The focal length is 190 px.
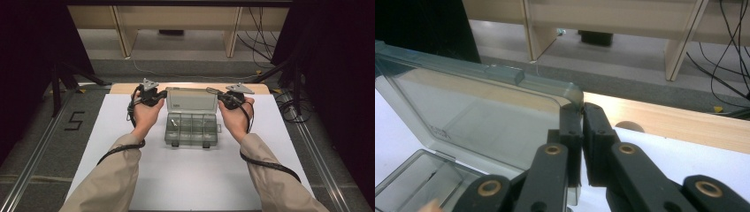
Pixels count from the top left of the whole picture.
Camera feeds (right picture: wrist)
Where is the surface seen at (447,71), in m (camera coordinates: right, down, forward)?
(-0.093, -0.029, 0.156)

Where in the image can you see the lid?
(477, 109)

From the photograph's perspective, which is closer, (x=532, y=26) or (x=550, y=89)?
(x=550, y=89)

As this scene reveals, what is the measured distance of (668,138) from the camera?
0.273m

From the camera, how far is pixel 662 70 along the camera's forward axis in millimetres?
1620

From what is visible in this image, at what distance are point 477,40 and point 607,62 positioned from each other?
1520 millimetres

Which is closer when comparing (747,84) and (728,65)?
(747,84)

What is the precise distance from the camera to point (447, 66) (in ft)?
0.515

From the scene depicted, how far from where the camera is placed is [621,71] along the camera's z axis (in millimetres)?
1630

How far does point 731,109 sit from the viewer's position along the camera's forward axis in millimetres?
1220

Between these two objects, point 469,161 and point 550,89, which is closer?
point 550,89

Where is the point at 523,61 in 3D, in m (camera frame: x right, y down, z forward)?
(-0.364, -0.428, 1.813)

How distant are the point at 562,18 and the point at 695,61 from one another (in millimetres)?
1212

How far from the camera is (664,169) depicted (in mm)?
239

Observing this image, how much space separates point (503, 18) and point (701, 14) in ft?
4.798

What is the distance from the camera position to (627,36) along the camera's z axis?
2.160 m

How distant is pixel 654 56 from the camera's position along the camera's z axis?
1.809 meters

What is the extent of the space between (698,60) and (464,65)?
2.037 meters
